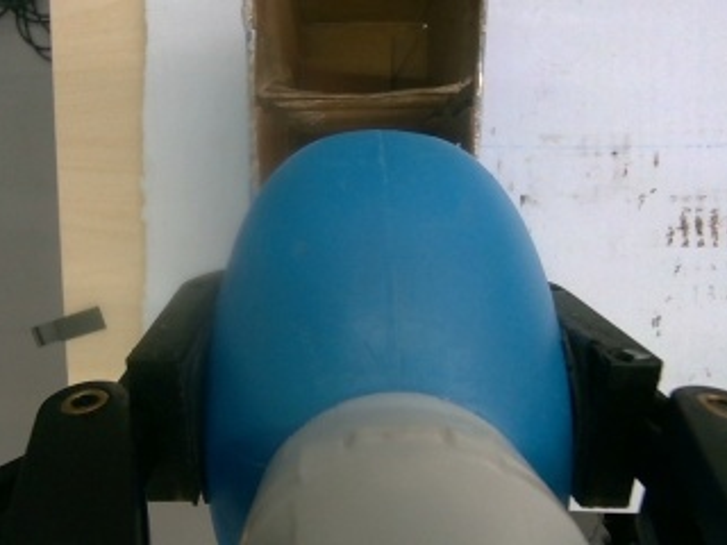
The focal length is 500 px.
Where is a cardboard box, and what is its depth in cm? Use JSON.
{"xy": [360, 62], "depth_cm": 37.7}
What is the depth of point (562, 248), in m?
0.387
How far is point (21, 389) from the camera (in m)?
1.132
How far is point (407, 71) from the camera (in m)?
0.375
